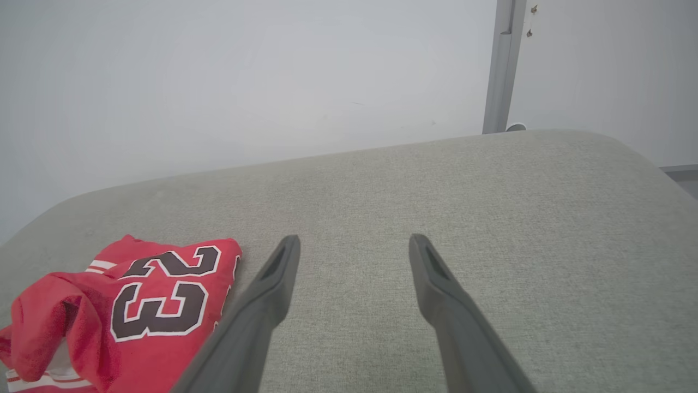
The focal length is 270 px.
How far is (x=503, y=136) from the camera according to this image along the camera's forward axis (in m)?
0.408

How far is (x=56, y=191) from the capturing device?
29.70 inches

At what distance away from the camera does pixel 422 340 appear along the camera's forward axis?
0.196 metres

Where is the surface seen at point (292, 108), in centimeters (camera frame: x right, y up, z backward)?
(-11.8, 18.5, -57.6)

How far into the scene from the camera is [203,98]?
57.2 cm

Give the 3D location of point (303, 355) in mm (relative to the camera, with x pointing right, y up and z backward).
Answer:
(-34, -124, -206)

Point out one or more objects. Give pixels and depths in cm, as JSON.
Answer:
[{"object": "garment", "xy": [136, 305], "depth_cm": 20.8}]

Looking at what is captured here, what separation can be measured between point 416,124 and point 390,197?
32.0 cm

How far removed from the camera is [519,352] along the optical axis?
0.586 ft

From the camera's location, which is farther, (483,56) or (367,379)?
(483,56)

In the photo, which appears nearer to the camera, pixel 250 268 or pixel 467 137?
pixel 250 268

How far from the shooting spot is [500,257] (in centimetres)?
23.6

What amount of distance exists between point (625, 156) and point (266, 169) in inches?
19.72

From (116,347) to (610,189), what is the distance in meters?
0.480

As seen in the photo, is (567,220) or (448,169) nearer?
(567,220)

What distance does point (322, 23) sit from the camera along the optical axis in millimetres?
479

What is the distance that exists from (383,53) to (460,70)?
15.4 centimetres

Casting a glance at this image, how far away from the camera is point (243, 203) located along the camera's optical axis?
372mm
